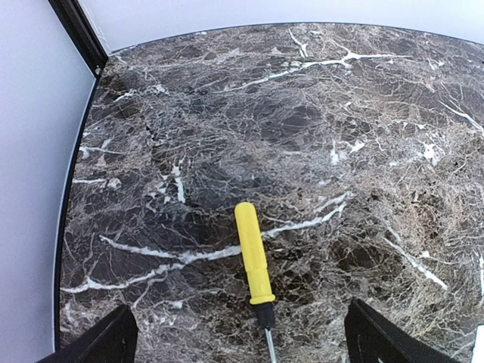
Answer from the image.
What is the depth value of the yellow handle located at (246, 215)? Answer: 203 mm.
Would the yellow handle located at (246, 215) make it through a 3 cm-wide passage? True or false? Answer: True.
